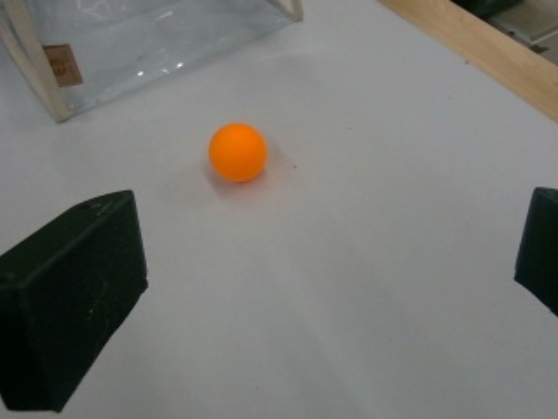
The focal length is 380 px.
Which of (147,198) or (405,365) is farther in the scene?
(147,198)

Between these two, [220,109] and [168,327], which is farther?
[220,109]

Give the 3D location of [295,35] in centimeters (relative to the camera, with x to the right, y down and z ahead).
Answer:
(1.7, -17.1, 37.2)

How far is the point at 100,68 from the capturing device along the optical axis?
1.160ft

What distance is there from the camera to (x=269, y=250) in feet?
0.806

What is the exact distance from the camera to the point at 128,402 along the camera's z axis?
20.2 cm

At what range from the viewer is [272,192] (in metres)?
0.271

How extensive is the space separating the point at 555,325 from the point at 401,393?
0.333 ft

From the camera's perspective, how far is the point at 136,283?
85 millimetres

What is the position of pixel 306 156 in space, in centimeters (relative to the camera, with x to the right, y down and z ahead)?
(2.1, -4.0, 28.8)

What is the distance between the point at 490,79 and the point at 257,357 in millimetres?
307

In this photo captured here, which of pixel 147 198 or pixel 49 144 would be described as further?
pixel 49 144

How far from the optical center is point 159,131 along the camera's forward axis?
0.308 meters

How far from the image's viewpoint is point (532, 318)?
0.213 meters

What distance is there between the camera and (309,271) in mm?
237

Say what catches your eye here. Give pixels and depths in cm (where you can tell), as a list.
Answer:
- clear bag (143, 41)
- small tan tag (61, 61): 28.9 cm

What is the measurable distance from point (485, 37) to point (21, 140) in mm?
452

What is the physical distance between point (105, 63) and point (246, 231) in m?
0.228
